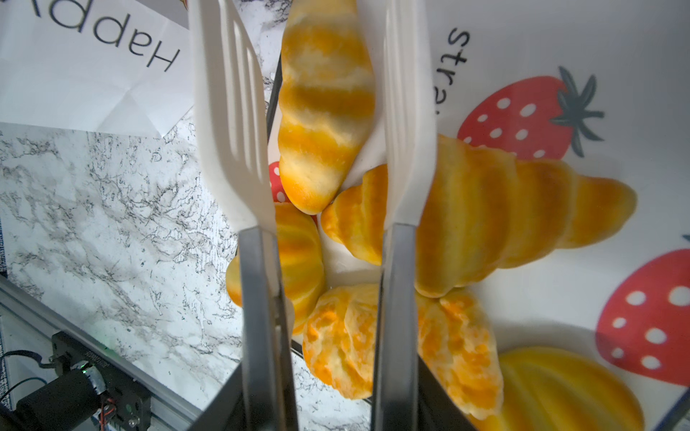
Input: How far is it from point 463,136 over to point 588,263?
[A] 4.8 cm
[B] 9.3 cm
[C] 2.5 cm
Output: [B] 9.3 cm
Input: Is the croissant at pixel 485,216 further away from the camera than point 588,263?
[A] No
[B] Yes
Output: [A] No
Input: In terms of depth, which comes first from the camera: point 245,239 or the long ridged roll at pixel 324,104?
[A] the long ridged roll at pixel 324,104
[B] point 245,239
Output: [B] point 245,239
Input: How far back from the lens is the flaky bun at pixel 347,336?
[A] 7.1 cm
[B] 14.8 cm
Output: [B] 14.8 cm
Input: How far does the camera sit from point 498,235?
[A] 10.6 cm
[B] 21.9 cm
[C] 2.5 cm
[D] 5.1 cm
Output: [A] 10.6 cm
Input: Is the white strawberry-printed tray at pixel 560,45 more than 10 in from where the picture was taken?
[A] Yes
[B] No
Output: [B] No
